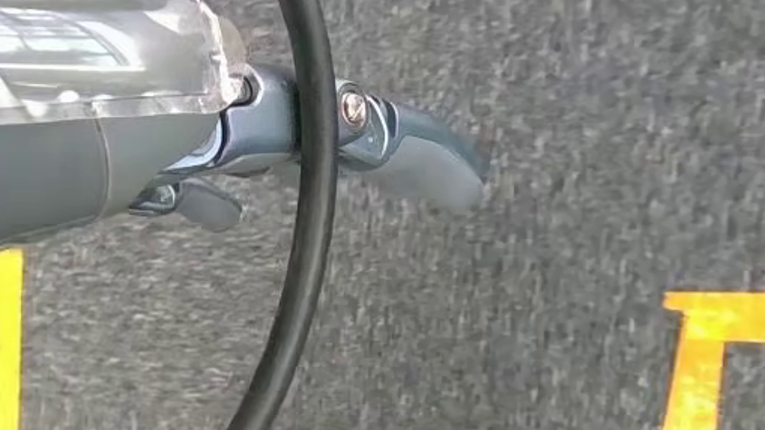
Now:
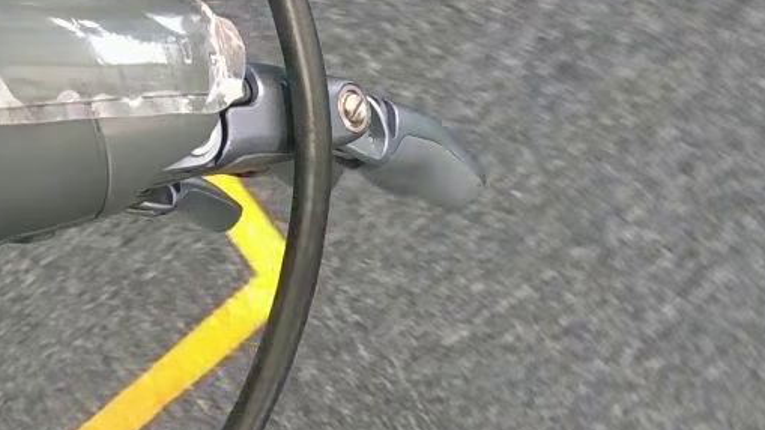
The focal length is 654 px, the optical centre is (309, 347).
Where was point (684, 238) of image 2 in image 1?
out of view
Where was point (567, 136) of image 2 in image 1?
out of view
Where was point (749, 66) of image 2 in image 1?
out of view
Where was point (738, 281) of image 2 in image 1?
out of view
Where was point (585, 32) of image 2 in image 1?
out of view
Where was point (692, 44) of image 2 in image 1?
out of view
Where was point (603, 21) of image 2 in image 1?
out of view
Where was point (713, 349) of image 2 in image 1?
out of view
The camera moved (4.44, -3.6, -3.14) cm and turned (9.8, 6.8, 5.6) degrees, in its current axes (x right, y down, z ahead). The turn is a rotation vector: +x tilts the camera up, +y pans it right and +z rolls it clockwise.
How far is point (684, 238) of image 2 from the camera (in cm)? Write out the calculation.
In image 1: out of view, so can't triangulate
Estimated depth ~ 43.6 cm
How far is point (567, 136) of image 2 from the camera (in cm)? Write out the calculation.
In image 1: out of view, so can't triangulate
Estimated depth ~ 45.5 cm
